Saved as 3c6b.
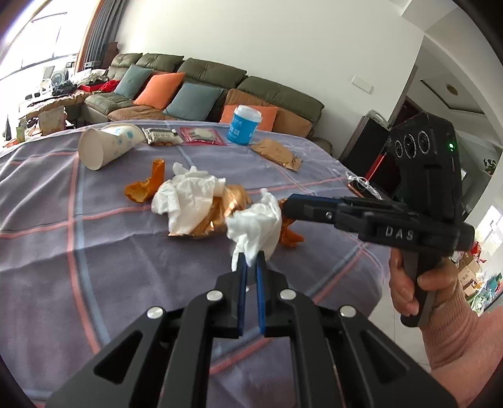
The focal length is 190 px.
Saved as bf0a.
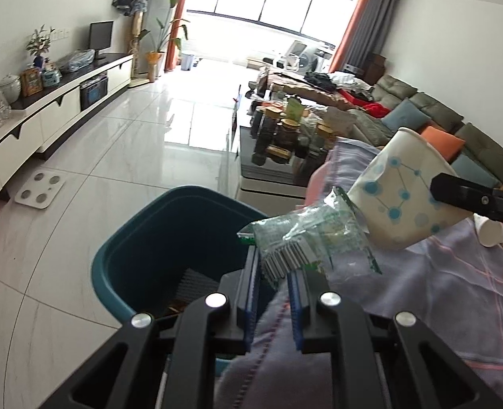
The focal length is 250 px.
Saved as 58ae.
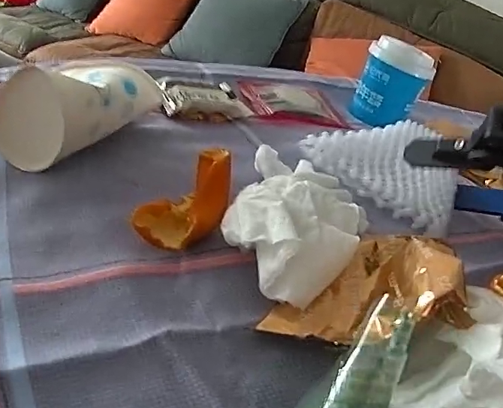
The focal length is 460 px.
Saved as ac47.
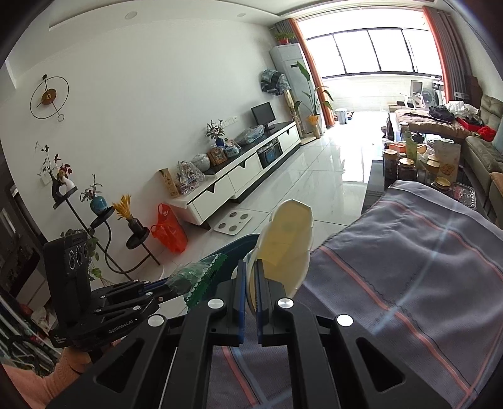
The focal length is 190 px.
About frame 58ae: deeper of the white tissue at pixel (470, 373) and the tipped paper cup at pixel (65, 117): the tipped paper cup
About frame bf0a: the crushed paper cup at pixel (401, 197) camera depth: 0.150 meters
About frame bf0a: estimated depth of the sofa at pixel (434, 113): 1.636 meters
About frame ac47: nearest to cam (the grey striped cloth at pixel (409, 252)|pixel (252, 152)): the grey striped cloth at pixel (409, 252)
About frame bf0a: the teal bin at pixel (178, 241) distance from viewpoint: 0.313 meters
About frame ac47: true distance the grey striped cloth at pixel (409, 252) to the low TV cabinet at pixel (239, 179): 1.699 meters
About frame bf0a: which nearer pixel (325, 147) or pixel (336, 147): pixel (336, 147)
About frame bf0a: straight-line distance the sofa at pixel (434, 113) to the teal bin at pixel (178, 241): 2.326 meters
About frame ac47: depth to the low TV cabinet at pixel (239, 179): 1.793 meters
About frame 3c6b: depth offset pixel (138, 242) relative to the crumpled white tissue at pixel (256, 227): 0.026 meters
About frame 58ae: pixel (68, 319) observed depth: 0.144 meters
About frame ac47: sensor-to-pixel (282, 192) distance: 1.744 meters
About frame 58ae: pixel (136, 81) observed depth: 0.249 meters
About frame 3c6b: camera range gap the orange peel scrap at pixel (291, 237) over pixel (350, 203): 0.070 meters
